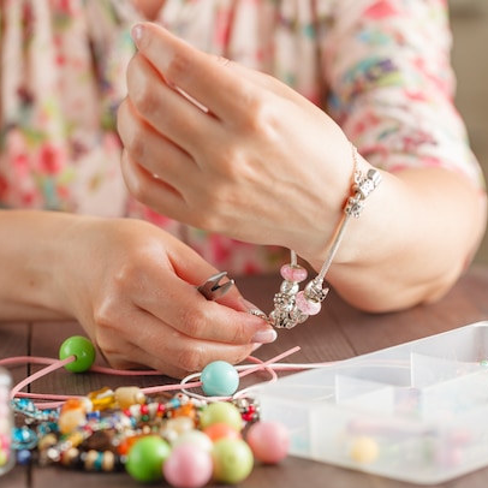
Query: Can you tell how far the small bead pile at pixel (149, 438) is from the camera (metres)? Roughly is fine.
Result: ~0.75 m
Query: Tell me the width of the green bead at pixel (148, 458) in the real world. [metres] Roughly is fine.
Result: ~0.02 m
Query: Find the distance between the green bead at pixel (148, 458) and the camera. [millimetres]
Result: ~737 mm
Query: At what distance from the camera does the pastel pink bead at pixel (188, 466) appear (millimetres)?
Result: ~728 mm
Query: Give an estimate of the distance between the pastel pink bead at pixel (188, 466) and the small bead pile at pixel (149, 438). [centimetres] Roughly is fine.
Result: ~3 cm
